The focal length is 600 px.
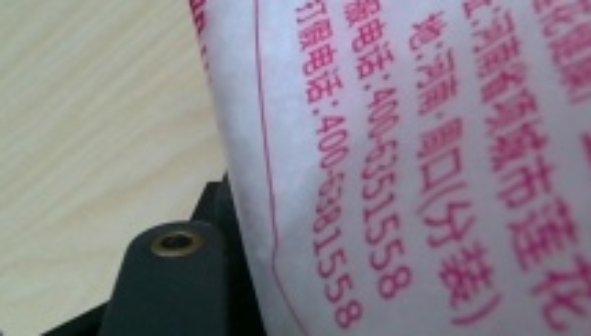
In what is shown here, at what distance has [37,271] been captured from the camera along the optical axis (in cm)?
19.1

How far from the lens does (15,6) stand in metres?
0.272

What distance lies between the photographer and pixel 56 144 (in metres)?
0.217

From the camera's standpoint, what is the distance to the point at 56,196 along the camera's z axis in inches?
8.04

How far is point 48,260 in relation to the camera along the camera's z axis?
0.192 m

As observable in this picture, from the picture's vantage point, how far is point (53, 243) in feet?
0.638

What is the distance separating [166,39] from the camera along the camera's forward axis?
226mm

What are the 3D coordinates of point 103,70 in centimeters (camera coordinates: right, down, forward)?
(-7.1, -3.6, 22.9)

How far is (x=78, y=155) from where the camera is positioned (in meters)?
0.211

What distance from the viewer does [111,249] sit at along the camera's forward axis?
0.608 ft
